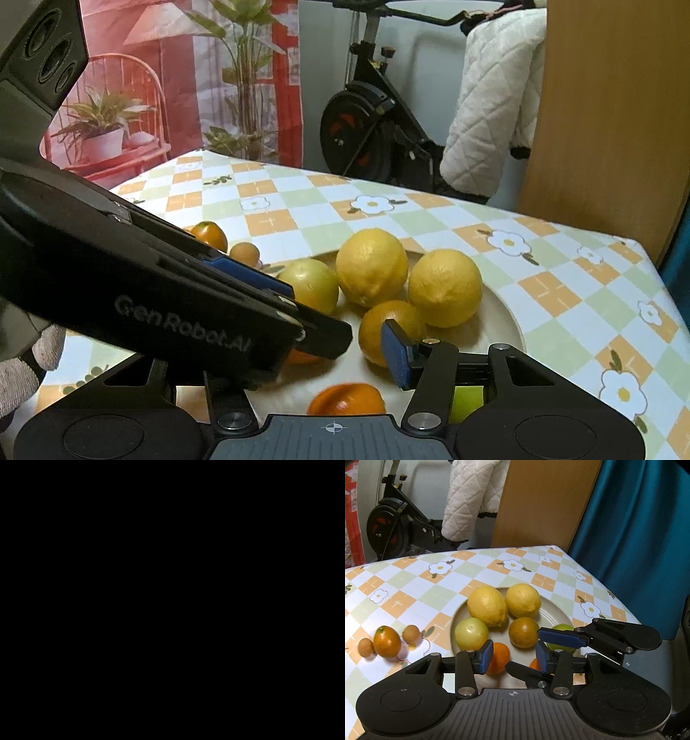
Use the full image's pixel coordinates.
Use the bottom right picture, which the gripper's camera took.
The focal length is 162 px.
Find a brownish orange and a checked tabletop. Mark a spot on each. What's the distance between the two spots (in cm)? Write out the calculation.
Brownish orange: pixel (523, 632), depth ~ 21.0 cm
Checked tabletop: pixel (410, 585), depth ~ 27.4 cm
Gap in the image plane ~ 23.4 cm
Depth gap = 27.4 - 21.0 = 6.4 cm
Distance = sqrt(gap in the image plane**2 + depth gap**2) = sqrt(23.4**2 + 6.4**2) = 24.3 cm
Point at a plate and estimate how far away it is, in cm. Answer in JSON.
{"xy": [557, 614], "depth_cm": 27.7}
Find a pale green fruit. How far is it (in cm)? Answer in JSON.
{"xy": [471, 633], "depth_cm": 18.8}
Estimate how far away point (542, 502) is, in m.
0.486
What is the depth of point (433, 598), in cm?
26.6
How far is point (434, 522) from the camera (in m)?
0.733
